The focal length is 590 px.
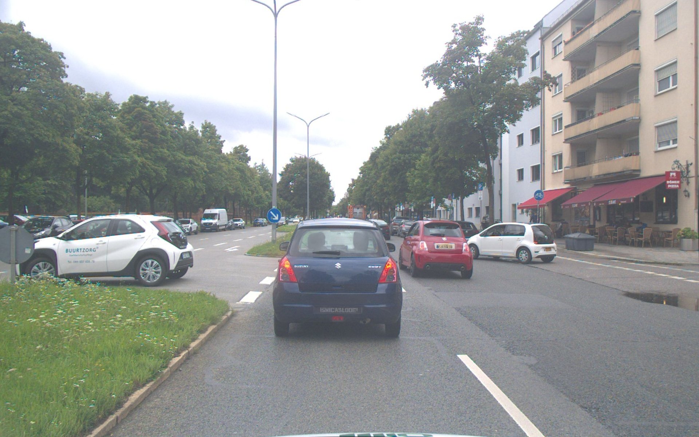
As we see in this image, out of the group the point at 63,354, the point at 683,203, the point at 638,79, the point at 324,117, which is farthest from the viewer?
the point at 324,117

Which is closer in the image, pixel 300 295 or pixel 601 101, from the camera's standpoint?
pixel 300 295

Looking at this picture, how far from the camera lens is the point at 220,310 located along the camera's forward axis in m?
8.18

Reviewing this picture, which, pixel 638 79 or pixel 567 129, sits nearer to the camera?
pixel 638 79

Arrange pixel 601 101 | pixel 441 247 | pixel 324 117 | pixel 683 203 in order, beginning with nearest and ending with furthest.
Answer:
pixel 441 247, pixel 683 203, pixel 601 101, pixel 324 117

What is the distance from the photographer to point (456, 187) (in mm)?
39374

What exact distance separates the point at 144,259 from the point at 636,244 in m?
24.9

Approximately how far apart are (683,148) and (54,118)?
30729 mm

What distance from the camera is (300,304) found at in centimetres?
710

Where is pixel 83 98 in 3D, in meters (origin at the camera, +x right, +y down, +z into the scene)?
(-14.91, -6.09, 32.23)

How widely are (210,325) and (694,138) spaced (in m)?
26.7

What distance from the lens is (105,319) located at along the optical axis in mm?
6733

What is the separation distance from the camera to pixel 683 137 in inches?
1102

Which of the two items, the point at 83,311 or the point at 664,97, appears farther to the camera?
the point at 664,97

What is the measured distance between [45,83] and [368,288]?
93.5 feet

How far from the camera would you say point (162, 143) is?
48764mm

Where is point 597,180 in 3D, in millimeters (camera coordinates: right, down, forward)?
(15205, -2086, 36875)

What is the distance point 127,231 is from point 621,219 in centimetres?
2820

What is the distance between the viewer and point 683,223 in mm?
28033

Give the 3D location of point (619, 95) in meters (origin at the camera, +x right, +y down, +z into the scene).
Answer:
(16.37, -7.03, 36.41)

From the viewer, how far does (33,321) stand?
6.87m

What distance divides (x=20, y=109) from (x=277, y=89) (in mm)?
13257

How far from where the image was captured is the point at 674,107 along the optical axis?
1133 inches
